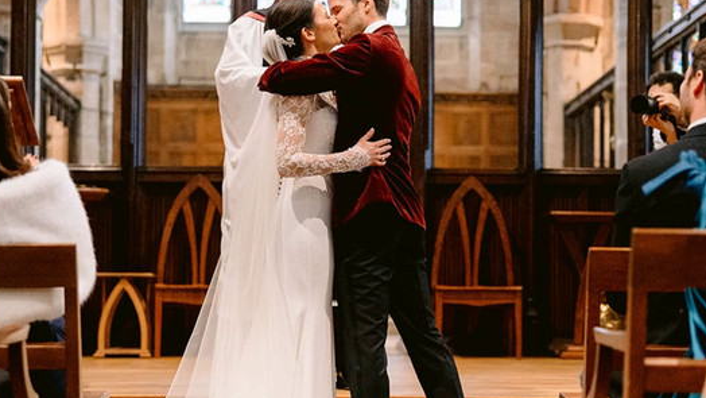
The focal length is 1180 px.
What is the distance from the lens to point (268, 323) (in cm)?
388

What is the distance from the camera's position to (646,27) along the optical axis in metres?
6.92

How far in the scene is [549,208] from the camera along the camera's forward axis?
6978 millimetres

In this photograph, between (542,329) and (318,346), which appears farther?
(542,329)

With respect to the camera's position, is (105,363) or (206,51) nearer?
(105,363)

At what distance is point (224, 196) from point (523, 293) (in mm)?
2982

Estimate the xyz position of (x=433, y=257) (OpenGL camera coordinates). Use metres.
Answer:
(0.46, -0.33, -6.77)

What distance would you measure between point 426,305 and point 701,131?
1264 mm

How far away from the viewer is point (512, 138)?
1117 centimetres

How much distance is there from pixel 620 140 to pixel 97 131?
581 cm

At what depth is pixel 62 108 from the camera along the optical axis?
10.3 meters

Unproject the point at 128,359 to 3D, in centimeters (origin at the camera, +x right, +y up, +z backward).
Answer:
(-121, -86, -637)

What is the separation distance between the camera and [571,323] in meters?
6.90

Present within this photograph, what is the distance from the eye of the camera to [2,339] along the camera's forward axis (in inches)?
90.0

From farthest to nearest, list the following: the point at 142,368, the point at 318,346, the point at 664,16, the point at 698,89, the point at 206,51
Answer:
the point at 206,51 → the point at 664,16 → the point at 142,368 → the point at 318,346 → the point at 698,89

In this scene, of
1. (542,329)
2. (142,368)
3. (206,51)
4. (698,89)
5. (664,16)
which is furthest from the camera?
(206,51)

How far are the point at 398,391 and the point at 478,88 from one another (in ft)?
27.7

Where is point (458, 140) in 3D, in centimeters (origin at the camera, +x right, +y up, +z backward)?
(100, 55, -1113)

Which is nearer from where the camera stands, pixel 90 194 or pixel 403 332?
pixel 403 332

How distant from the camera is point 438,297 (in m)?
6.45

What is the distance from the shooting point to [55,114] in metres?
9.71

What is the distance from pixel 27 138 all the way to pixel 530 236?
140 inches

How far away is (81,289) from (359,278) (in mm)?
1229
